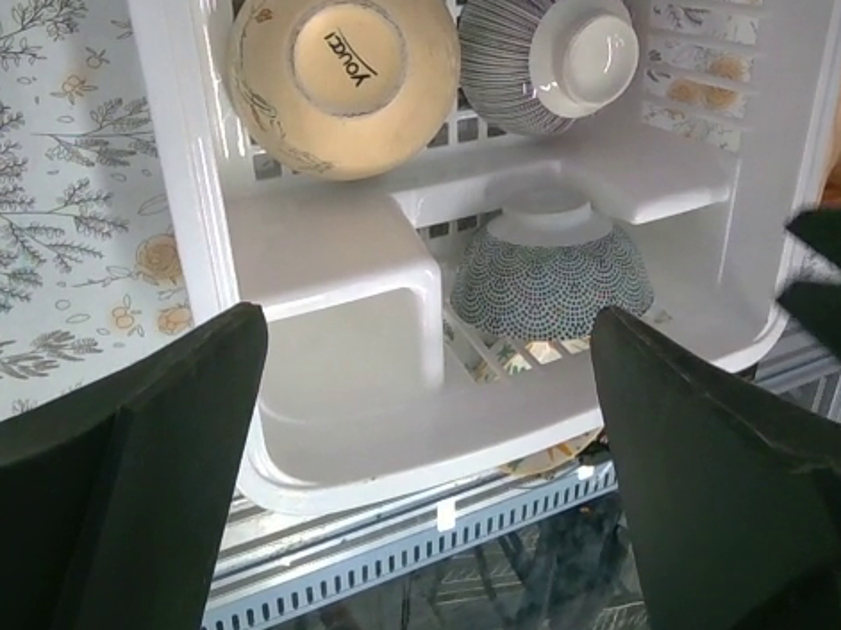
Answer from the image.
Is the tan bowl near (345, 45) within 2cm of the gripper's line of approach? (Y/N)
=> N
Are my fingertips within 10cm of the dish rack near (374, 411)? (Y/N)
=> N
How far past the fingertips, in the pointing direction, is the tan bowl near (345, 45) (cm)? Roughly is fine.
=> 16cm
